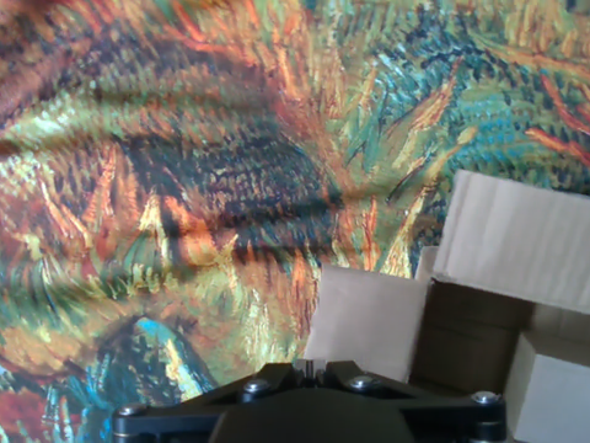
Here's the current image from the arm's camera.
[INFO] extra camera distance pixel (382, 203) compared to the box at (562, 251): 153 mm.
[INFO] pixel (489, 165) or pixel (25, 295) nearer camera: Pixel (489, 165).
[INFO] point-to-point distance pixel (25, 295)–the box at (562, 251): 409 mm.
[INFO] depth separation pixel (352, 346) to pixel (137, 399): 190 mm.
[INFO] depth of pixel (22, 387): 484 mm.
